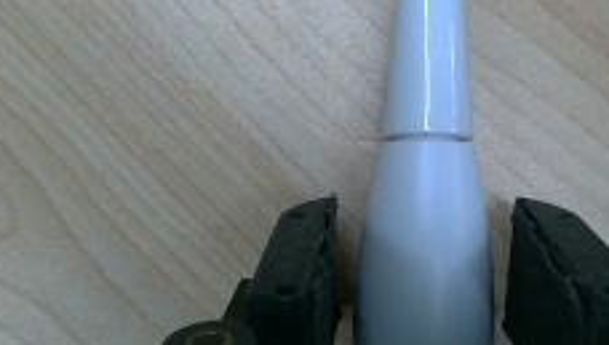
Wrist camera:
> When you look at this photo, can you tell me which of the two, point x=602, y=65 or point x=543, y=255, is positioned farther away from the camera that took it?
point x=602, y=65
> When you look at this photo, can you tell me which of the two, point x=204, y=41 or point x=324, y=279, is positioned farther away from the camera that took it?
point x=204, y=41
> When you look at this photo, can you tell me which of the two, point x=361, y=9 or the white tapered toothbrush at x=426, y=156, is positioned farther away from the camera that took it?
point x=361, y=9
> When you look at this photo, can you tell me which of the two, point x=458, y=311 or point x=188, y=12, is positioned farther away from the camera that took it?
point x=188, y=12
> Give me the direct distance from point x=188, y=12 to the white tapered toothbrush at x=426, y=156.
about 0.060 metres
